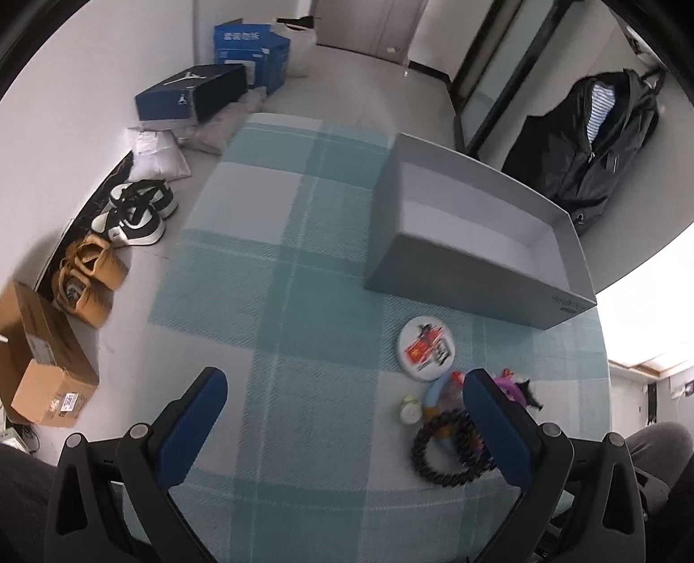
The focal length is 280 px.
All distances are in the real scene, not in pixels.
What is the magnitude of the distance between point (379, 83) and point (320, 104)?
58.3 centimetres

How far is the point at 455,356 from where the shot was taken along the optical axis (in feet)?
0.58

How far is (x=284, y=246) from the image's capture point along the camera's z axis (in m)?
0.18

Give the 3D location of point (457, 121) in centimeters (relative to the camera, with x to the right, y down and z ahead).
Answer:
(60.0, -87.6, 123.7)

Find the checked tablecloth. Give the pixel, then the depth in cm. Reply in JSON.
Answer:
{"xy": [273, 303], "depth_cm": 16.4}

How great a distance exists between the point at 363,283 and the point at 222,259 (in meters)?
0.10

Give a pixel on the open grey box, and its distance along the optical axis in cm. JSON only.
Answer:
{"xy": [474, 267], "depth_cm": 14.1}

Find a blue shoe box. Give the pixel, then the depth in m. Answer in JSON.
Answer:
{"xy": [192, 95], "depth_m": 0.561}

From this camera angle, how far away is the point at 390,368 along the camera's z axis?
162 millimetres

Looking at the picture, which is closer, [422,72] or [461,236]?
[461,236]

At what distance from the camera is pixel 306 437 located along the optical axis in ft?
0.43

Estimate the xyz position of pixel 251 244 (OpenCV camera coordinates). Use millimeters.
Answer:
(-65, -26, 178)

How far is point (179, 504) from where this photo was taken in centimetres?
9.4

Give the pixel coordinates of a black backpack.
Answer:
[604,129]

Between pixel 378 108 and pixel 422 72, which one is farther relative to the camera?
pixel 422 72

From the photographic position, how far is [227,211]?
0.18 metres

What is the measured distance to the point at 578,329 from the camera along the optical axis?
8.54 inches

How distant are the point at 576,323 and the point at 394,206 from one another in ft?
0.82

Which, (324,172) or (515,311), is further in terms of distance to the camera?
(324,172)

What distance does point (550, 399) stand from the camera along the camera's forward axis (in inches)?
6.88

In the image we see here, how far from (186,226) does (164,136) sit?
79.4 centimetres
